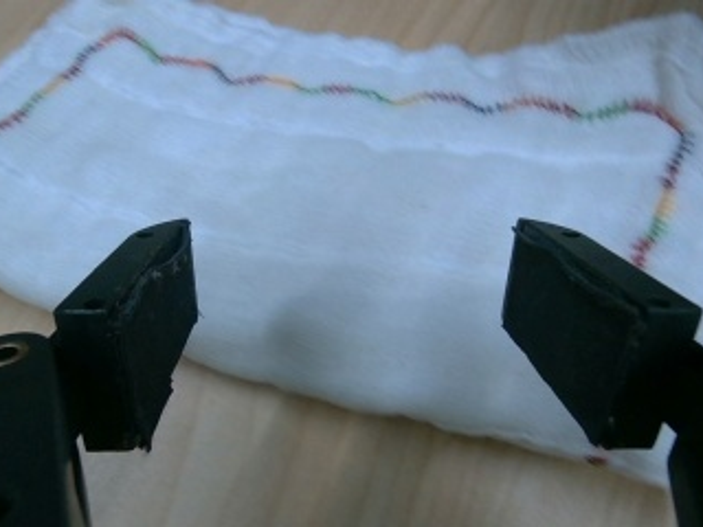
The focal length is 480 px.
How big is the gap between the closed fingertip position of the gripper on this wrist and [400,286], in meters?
0.038

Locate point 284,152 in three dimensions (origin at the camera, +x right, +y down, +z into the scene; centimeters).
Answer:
(-2.3, -3.8, 16.3)

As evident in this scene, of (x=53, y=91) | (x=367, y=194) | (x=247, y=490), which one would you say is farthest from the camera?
(x=53, y=91)

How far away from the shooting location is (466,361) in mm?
130

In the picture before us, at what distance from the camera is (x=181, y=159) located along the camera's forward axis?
16.2 cm

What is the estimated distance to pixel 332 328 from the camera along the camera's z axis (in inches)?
5.24

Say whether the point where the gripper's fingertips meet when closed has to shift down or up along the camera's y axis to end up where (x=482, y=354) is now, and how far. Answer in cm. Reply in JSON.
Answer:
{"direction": "down", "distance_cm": 2.9}

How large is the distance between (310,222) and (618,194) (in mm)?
98

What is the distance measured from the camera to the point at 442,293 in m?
0.139

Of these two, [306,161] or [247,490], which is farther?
[306,161]

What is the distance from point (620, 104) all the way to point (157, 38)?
0.179 m

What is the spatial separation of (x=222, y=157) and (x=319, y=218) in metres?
0.043

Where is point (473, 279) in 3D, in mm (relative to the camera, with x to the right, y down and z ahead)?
(35, 5, 140)

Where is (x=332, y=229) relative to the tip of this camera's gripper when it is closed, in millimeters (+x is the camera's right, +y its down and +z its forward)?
(-3, -6, 40)

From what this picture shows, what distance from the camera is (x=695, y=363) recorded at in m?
0.064

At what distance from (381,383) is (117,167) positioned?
0.115 metres

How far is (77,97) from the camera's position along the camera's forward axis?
0.577ft

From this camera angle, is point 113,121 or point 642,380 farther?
point 113,121

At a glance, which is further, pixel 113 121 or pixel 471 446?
pixel 113 121

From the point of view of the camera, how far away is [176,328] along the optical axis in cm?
8.7

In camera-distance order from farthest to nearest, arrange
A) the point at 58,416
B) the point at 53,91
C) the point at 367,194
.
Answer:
the point at 53,91 → the point at 367,194 → the point at 58,416

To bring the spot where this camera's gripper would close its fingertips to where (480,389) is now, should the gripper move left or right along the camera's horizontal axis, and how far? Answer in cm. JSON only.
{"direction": "right", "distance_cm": 3.6}

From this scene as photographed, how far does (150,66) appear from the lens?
18.3 cm

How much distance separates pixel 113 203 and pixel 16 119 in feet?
0.198

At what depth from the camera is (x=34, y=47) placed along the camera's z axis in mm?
189

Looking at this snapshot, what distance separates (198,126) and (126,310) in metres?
0.116

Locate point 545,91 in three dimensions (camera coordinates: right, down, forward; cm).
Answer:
(7.0, -6.3, 17.8)
